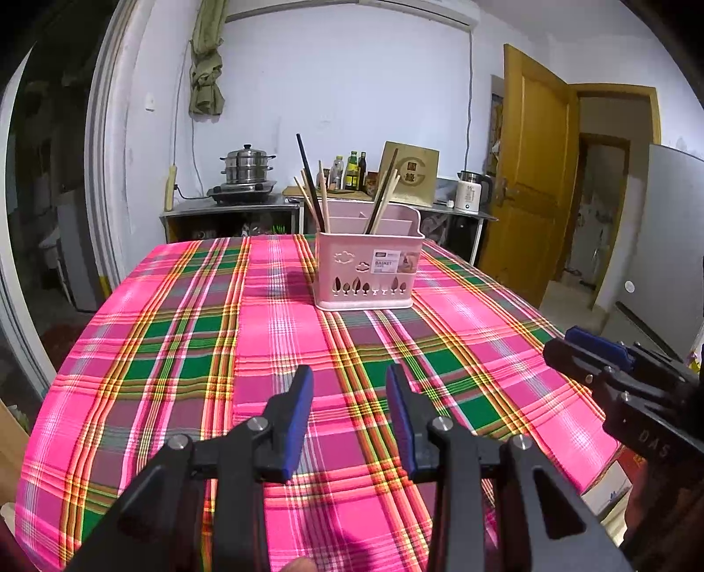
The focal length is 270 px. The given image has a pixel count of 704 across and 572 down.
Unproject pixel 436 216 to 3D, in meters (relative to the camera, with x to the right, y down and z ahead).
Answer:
(0.544, -0.529, 1.548)

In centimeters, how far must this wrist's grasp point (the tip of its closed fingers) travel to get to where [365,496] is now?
10.9

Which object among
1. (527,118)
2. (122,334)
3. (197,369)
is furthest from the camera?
(527,118)

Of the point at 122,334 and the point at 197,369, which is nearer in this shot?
the point at 197,369

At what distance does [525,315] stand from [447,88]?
5.869 ft

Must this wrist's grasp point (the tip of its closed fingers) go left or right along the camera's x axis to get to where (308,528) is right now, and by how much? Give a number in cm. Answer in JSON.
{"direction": "left", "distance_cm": 2.6}

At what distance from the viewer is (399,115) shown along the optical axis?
1.426 m

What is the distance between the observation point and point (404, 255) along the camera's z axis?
36.0 centimetres

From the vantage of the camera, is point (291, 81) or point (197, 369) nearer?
point (197, 369)

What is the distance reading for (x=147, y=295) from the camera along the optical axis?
363mm

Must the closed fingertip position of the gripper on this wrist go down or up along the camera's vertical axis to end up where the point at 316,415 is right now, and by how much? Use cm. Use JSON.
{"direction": "down", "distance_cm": 6.5}

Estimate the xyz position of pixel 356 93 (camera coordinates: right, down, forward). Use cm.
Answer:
(5.2, -131.7, 133.1)

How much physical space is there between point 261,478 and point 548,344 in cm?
16.1

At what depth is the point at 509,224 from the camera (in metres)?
1.469

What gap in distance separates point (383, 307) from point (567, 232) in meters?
3.415

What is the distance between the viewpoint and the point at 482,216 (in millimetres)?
1334

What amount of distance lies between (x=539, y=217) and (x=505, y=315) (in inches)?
65.42

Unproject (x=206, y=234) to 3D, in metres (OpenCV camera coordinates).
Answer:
(-0.781, -0.373, 1.310)

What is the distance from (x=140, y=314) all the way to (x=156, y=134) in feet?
3.774

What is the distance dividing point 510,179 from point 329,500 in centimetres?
179.0

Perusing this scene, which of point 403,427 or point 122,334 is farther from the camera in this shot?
point 122,334

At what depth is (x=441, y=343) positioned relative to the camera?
12.78 inches

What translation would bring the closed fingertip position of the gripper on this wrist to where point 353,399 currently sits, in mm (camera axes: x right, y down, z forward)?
(5, 56, 111)

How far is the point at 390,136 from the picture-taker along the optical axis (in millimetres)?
1498

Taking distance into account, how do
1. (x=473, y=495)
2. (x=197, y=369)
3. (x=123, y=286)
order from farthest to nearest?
1. (x=123, y=286)
2. (x=197, y=369)
3. (x=473, y=495)

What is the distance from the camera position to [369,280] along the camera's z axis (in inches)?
14.63

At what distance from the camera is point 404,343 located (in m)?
0.324
